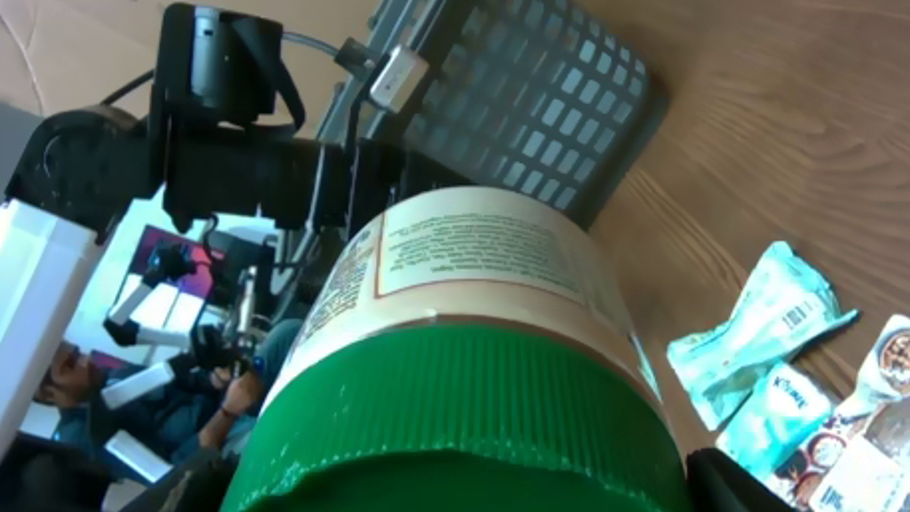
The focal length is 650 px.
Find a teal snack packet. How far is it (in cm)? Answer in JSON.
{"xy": [787, 311], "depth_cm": 42.9}
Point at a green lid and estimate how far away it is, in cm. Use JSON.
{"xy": [458, 479], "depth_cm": 6.7}
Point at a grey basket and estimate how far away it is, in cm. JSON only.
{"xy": [534, 110], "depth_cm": 62.1}
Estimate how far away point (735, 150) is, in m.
0.569
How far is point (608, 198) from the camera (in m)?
0.711
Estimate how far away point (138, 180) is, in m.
0.371
